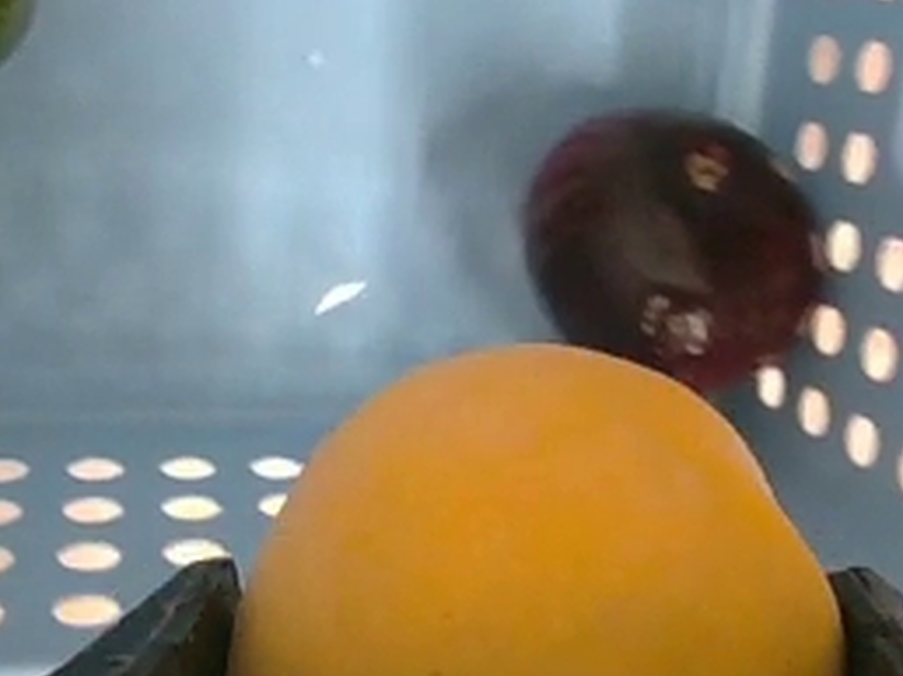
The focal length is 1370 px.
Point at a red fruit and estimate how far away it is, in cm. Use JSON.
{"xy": [670, 232], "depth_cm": 21.3}
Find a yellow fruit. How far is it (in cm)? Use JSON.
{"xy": [537, 670], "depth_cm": 11.1}
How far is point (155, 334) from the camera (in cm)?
23.8
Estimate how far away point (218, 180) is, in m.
0.23
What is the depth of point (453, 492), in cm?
11.7
